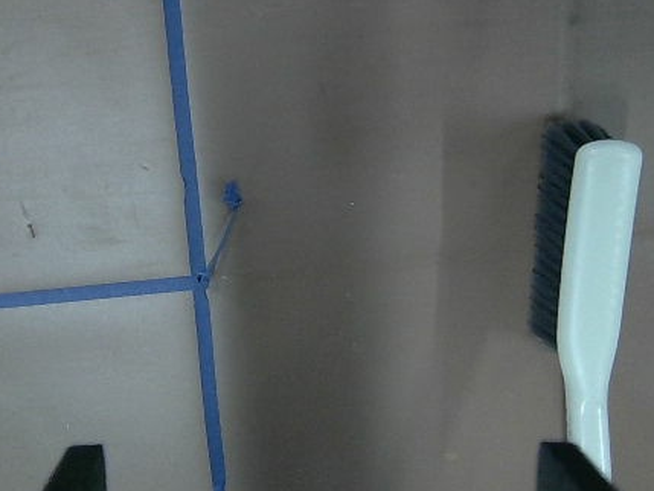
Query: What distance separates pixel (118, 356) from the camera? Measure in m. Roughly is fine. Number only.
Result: 0.47
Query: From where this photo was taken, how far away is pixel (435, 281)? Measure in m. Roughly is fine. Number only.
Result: 0.48
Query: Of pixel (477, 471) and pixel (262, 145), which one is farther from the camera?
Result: pixel (477, 471)
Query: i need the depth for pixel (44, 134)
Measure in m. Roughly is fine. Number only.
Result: 0.42
